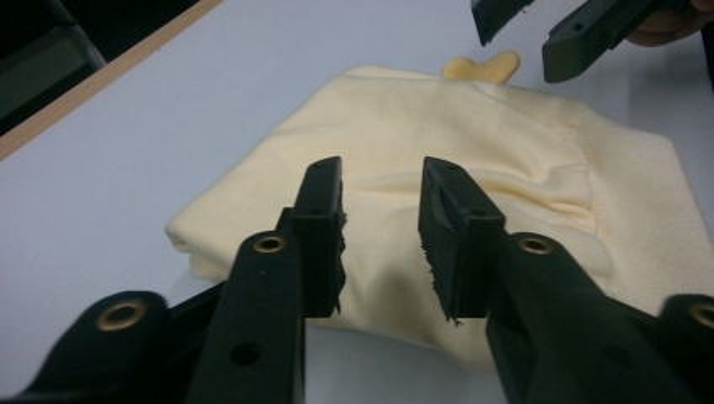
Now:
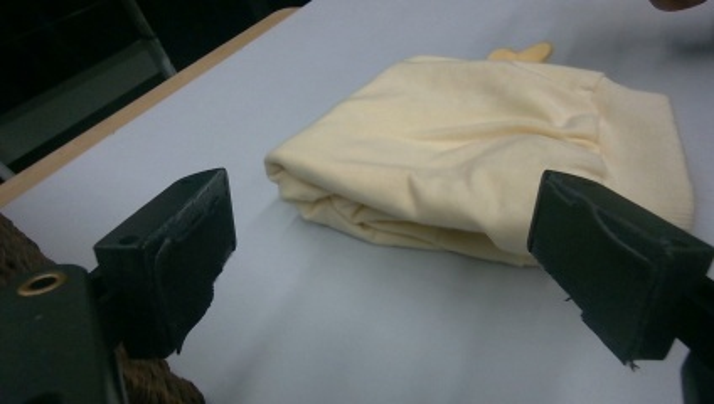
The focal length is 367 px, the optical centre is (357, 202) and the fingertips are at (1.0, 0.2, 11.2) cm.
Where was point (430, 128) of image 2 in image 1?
[378, 174]
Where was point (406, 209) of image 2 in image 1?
[348, 314]
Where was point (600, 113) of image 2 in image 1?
[589, 162]
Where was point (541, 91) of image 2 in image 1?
[513, 129]
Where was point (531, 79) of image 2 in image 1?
[500, 111]
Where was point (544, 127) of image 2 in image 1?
[522, 183]
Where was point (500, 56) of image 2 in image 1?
[459, 70]
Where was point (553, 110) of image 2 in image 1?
[530, 157]
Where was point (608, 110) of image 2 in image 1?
[599, 158]
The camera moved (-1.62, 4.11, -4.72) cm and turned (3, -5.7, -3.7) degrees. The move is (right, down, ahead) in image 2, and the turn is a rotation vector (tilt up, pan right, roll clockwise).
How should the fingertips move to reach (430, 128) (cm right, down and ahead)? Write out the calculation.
Same point in image 1: (378, 174)
Lens distortion: small
Without the rotation = (378, 174) rotated by (-3, 5.7, 3.7) degrees = (416, 196)
Shift in y = 196 - 128 = 68 px
Pixels from centre = 196 - 202 = -6 px
Depth = (focal length · move down - pixels from centre · move ahead) / shift = (367 · 4.11 - (-6) · (-4.72)) / 68 = (1508.37 - 28.32) / 68 = 1480.05 / 68 = 21.8 cm
Right of the camera = (x - centre x) · depth / focal length = (430 - 357) · 21.8 / 367 = 4.3 cm
Down from the camera = (y - centre y) · depth / focal length = (128 - 202) · 21.8 / 367 = -4.4 cm
From the fingertips = (right, down, depth) - fingertips = (4.3, -4.4, 21.8) - (1.0, 0.2, 11.2) = (3.3, -4.6, 10.6) cm
If I closed now, would that point be between the fingertips? no
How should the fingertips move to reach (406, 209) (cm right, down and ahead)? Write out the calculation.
Same point in image 1: (348, 314)
Lens distortion: small
Without the rotation = (348, 314) rotated by (-3, 5.7, 3.7) degrees = (377, 336)
Shift in y = 336 - 209 = 127 px
Pixels from centre = 336 - 202 = 134 px
Depth = (focal length · move down - pixels from centre · move ahead) / shift = (367 · 4.11 - 134 · (-4.72)) / 127 = (1508.37 - (-632.48)) / 127 = 2140.85 / 127 = 16.9 cm
Right of the camera = (x - centre x) · depth / focal length = (406 - 357) · 16.9 / 367 = 2.3 cm
Down from the camera = (y - centre y) · depth / focal length = (209 - 202) · 16.9 / 367 = 0.3 cm
From the fingertips = (right, down, depth) - fingertips = (2.3, 0.3, 16.9) - (1.0, 0.2, 11.2) = (1.3, 0.1, 5.7) cm
If I closed now, would that point be between the fingertips? no
